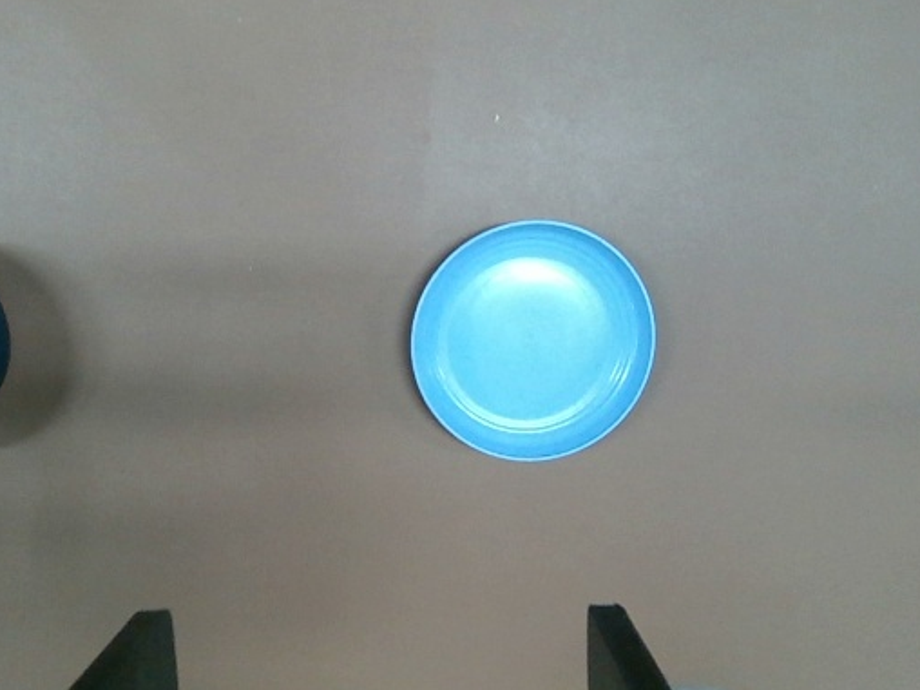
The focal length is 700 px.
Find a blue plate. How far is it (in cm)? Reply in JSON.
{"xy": [535, 334], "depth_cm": 58.0}
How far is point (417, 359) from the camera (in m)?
0.569
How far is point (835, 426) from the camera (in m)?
0.606
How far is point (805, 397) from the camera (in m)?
0.600
